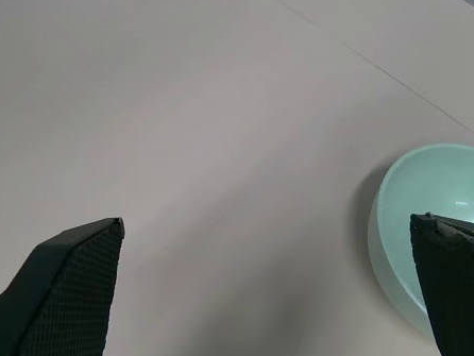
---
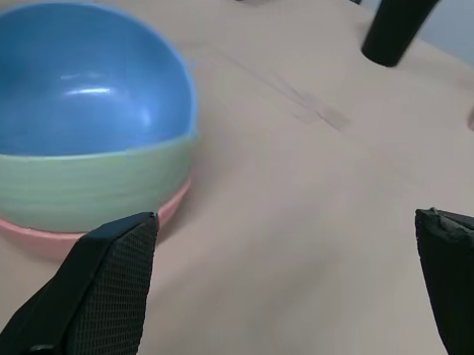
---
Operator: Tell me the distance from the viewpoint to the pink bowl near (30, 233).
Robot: 20.7 cm.
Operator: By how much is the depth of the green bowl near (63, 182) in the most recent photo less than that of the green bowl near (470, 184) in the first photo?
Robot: 12.0 cm.
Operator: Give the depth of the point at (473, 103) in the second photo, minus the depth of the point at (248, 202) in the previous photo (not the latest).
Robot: 28.4 cm.
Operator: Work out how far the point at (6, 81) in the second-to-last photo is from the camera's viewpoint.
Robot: 29.2 cm.
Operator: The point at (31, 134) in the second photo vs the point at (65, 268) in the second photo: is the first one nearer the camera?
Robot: No.
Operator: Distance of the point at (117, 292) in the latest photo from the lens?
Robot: 7.5 cm.
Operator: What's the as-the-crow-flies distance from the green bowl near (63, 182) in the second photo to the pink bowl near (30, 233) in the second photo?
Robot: 4.1 cm.
